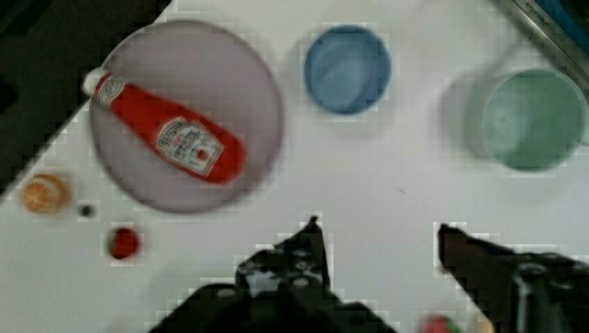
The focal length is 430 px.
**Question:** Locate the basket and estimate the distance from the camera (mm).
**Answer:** I can't tell, because I don't see any basket.

**Question:** does the ketchup bottle at [167, 139] exceed 800 millimeters in distance from the camera
**Answer:** No.

